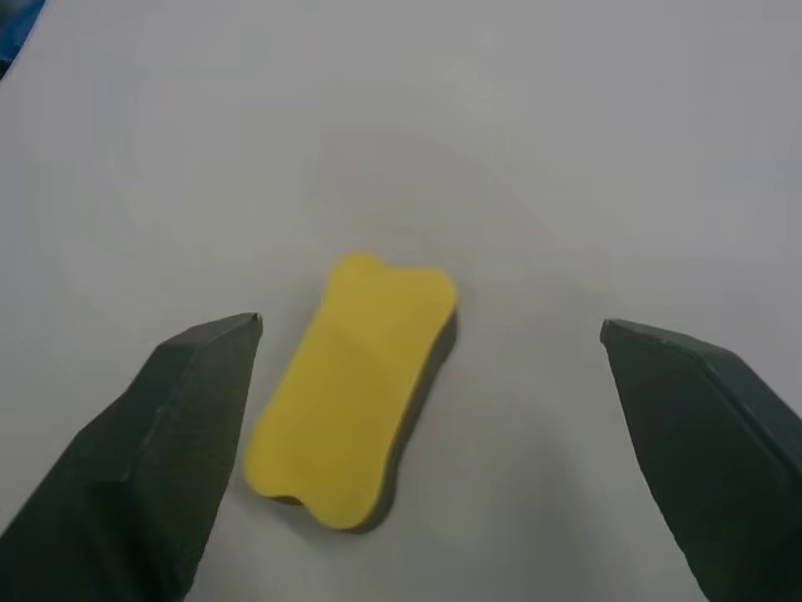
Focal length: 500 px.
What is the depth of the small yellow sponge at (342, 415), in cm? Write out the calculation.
Actual size ≈ 6.3 cm
Edge pixels: (306, 508), (400, 267)
Apparent size = sqrt((400 - 306)^2 + (508 - 267)^2) = 259 px
Depth = focal length * actual size / apparent size = 500 * 6.3 / 259 = 12.2 cm
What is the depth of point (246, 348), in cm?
9.2
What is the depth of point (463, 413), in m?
0.118
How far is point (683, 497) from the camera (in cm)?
7.2
